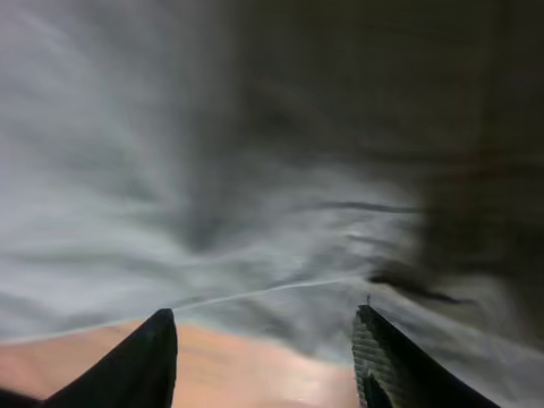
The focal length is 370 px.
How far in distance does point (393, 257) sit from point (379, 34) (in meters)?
0.07

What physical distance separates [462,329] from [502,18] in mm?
96

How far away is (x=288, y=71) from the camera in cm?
9.3

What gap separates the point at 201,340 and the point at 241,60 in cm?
14.1

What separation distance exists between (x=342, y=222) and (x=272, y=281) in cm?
4.1

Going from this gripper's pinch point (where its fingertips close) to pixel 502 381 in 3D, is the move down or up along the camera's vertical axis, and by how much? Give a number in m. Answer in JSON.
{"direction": "down", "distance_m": 0.030}

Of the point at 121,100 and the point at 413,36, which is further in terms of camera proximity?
the point at 121,100

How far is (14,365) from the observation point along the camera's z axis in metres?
0.30

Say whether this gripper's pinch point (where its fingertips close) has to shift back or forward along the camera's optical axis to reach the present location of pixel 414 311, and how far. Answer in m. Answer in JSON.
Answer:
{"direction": "forward", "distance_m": 0.032}

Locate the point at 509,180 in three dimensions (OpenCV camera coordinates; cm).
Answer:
(6.0, -0.6, 9.4)

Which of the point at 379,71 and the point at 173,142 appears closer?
the point at 379,71

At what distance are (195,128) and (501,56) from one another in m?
0.08

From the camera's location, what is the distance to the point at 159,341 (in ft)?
0.26

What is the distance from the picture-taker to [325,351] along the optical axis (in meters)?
0.16

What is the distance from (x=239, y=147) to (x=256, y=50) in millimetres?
29

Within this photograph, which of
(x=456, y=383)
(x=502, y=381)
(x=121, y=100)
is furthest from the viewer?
(x=502, y=381)

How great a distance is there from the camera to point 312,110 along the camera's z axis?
0.10 metres

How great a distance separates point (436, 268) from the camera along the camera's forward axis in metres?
0.12

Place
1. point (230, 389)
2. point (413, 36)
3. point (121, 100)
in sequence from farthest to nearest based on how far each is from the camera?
point (230, 389), point (121, 100), point (413, 36)

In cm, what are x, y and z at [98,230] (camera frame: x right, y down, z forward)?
(-7.4, 1.1, 15.5)

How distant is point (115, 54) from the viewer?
0.10m

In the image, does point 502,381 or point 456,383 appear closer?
point 456,383

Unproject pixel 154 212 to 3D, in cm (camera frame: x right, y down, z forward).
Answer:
(-4.4, 0.3, 13.8)

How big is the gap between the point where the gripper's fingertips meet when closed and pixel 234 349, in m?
0.09

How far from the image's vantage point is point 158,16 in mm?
94

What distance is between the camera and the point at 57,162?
13.7cm

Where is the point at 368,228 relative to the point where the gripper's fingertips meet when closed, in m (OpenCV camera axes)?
(0.033, -0.027, 0.020)
